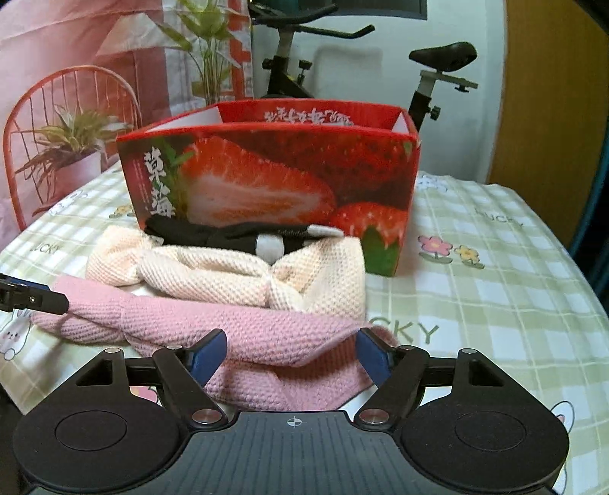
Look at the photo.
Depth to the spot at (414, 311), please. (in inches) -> Roughly 9 in.
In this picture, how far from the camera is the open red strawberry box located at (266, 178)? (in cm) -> Roughly 23 cm.
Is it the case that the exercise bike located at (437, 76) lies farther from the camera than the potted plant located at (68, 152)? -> yes
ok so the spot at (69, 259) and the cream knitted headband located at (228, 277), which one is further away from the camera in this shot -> It's the spot at (69, 259).
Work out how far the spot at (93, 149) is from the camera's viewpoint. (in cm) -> Roughly 57 cm.
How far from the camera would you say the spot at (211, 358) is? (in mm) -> I'd say 112 mm.
